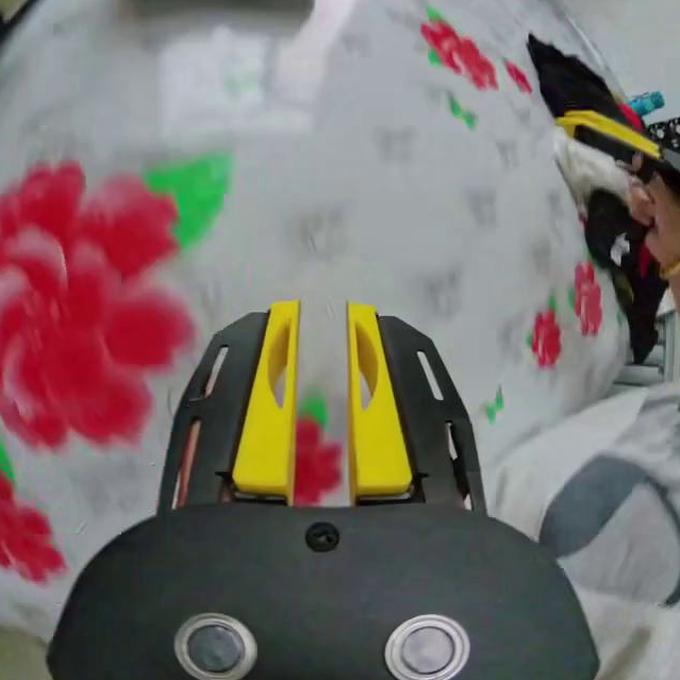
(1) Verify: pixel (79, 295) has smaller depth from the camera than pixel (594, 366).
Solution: yep
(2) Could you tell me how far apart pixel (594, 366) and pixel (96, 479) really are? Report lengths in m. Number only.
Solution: 0.781
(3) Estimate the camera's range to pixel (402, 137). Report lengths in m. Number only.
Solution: 0.280
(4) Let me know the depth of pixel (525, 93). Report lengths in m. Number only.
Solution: 0.407
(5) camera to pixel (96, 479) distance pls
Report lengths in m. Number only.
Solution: 0.185
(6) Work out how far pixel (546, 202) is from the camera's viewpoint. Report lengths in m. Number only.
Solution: 0.402
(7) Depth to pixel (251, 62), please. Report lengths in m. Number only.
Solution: 0.209
